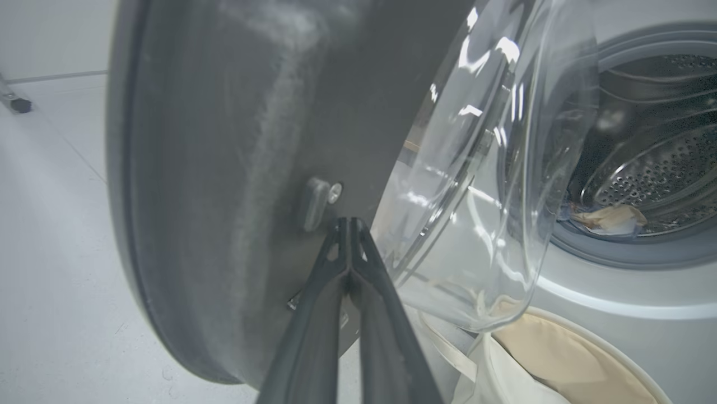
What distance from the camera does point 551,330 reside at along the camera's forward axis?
1.528 feet

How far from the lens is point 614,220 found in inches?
17.64

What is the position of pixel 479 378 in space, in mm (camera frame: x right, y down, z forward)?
(167, 250, 366)

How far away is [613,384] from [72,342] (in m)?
0.93

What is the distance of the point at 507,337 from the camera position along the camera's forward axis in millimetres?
495

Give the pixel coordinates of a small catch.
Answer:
[316, 202]

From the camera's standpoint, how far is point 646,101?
1.755ft

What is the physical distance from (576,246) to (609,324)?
13.8 centimetres

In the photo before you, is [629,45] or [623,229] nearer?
[629,45]

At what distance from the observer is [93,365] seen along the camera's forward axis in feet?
1.45

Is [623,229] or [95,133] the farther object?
[95,133]

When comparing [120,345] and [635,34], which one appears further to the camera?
[120,345]

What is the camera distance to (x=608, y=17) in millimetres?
307

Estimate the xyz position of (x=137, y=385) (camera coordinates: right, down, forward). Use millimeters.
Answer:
(-361, 316, 435)

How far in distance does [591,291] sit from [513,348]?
6.65 inches

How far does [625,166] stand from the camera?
0.61 meters

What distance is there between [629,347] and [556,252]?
0.19 m

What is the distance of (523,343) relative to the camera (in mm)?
489
